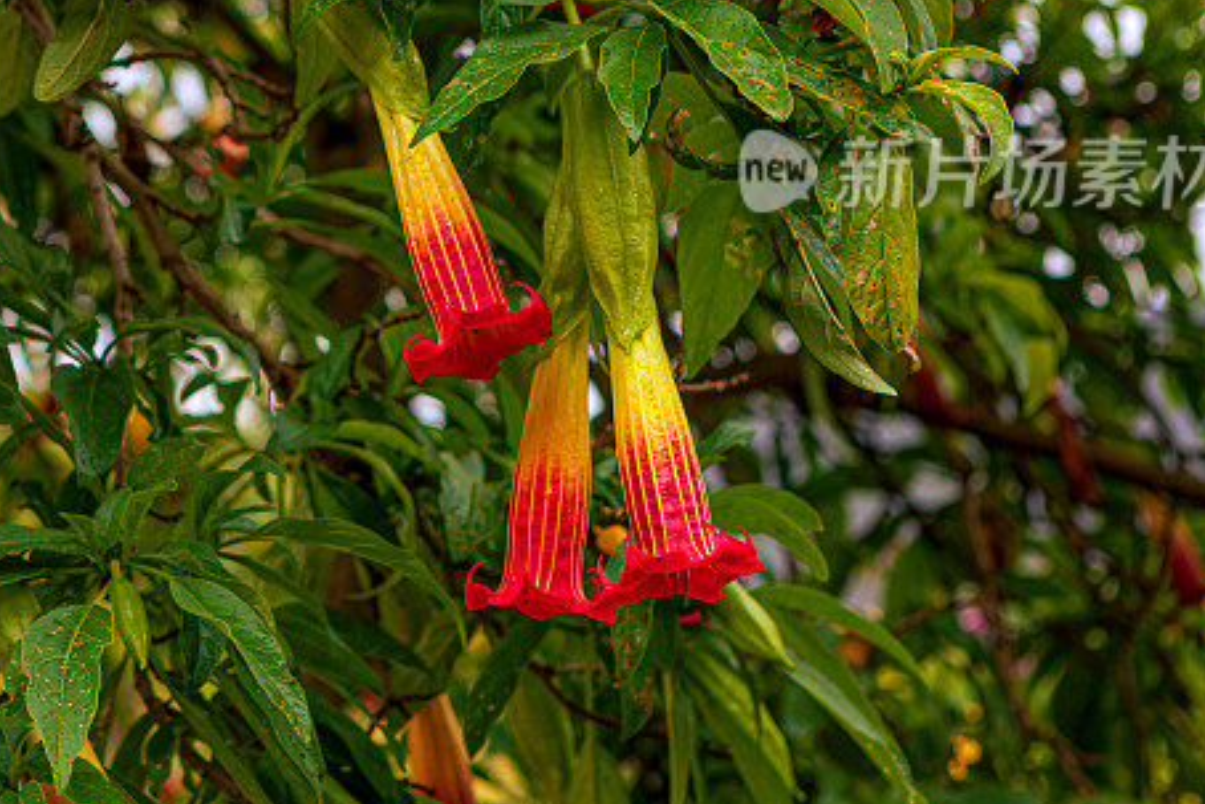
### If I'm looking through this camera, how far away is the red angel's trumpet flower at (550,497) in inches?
I'd say 41.4 inches.

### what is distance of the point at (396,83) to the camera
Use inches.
The depth is 42.0 inches.

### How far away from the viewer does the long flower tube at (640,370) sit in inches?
Around 40.6 inches.

